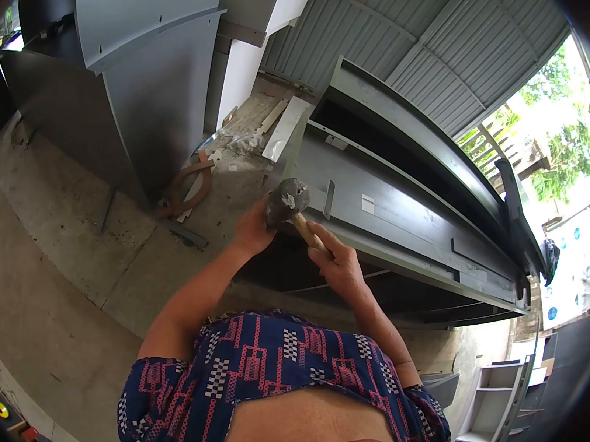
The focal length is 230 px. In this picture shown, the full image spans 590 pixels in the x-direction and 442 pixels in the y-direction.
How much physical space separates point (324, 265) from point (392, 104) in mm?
791

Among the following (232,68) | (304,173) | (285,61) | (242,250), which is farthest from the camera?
(285,61)

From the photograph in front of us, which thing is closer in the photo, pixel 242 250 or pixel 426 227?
pixel 242 250

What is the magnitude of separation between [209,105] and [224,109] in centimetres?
20.1

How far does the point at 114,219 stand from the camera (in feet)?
3.437

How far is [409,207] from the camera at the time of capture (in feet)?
2.096

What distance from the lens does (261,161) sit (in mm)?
1576

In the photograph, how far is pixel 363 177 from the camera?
0.601 metres

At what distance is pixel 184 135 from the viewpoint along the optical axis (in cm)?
112.5

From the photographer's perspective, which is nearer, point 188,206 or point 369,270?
point 369,270

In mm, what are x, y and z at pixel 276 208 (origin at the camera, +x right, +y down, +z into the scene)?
(-29, -19, 358)

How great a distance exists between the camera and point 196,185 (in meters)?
1.329

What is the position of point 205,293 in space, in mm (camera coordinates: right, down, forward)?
(-156, 130, 365)

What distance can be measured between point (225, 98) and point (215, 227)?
0.847 m

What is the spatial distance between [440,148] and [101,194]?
1846 millimetres

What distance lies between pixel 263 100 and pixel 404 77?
4.773ft

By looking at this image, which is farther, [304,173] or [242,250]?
[304,173]

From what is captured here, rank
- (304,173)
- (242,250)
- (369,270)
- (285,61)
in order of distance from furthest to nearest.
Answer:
(285,61) → (369,270) → (304,173) → (242,250)

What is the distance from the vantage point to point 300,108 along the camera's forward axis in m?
1.841

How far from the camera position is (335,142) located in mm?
590

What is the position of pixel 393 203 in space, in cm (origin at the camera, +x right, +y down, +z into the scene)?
(28.5, -4.7, 61.2)

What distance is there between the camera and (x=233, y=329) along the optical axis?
24.5 cm

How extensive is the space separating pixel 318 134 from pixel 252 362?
55.6 cm
